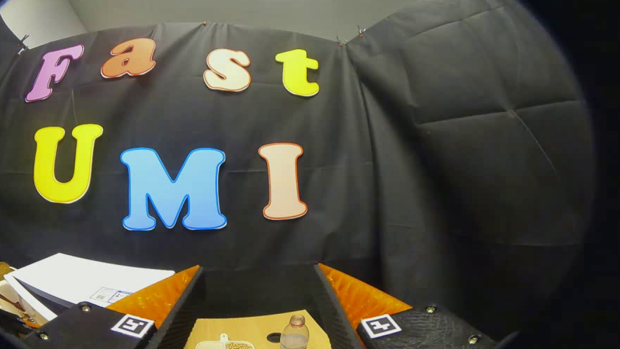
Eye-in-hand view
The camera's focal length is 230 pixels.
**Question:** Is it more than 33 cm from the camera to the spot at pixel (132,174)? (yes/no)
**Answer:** yes

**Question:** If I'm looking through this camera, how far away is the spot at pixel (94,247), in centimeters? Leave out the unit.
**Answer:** 43.5

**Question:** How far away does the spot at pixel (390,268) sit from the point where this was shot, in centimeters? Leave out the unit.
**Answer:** 65.2

